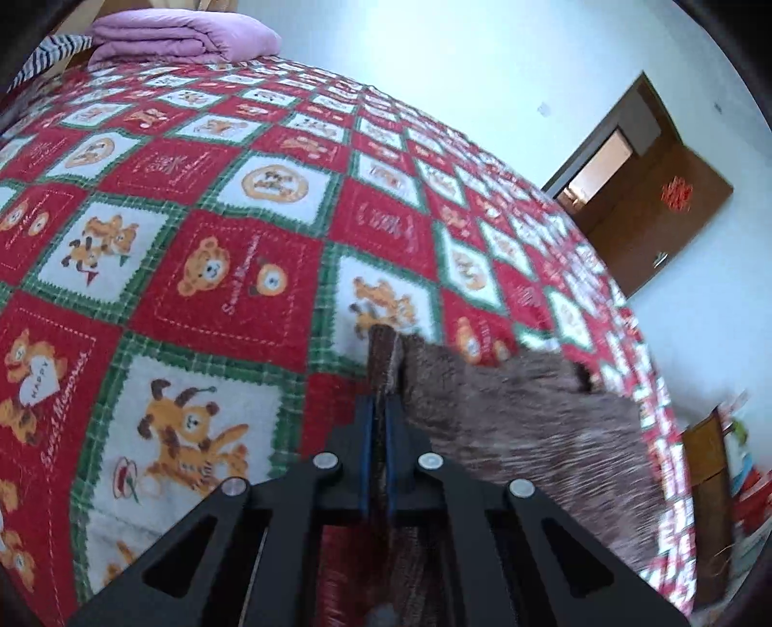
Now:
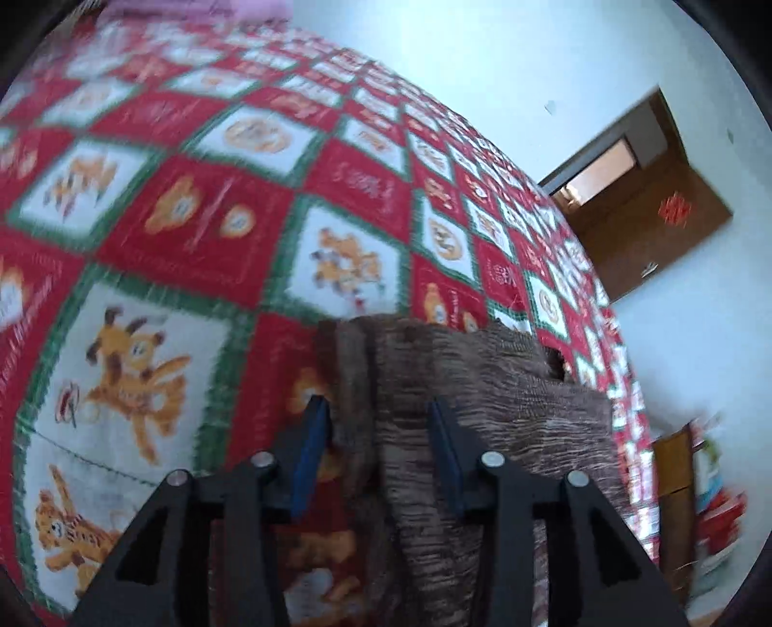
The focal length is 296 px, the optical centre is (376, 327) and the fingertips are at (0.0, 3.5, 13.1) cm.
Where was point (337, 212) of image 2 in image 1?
[366, 259]
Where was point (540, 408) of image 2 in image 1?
[573, 423]
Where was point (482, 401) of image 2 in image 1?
[518, 424]
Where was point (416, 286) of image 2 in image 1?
[448, 323]
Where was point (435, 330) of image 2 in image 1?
[469, 363]
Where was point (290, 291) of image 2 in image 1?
[334, 348]
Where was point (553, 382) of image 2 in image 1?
[583, 395]
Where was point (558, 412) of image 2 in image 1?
[591, 424]
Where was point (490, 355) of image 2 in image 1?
[522, 380]
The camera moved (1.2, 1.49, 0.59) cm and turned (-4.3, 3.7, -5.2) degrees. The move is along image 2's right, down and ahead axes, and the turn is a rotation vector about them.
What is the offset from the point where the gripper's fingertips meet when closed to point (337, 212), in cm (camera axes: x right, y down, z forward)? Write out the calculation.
Same point in image 1: (366, 259)
Lens distortion: too large to triangulate
Depth by eye ≈ 19.1 cm
Right of the camera ≈ -2.7 cm
Down from the camera ≈ -7.9 cm
From the fingertips = (right, down, depth) − fingertips = (-2.7, -7.9, 19.1) − (0.0, 3.5, 13.1) = (-2.7, -11.4, 6.0) cm
Is that point where the fingertips would close? no
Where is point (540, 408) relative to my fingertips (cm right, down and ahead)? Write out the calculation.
Same point in image 1: (573, 423)
Lens distortion: too large to triangulate
Depth by eye ≈ 21.8 cm
Right of the camera ≈ 13.9 cm
Down from the camera ≈ 6.9 cm
From the fingertips = (right, down, depth) − fingertips = (13.9, 6.9, 21.8) − (0.0, 3.5, 13.1) = (13.9, 3.4, 8.7) cm
Is that point where the fingertips would close? no
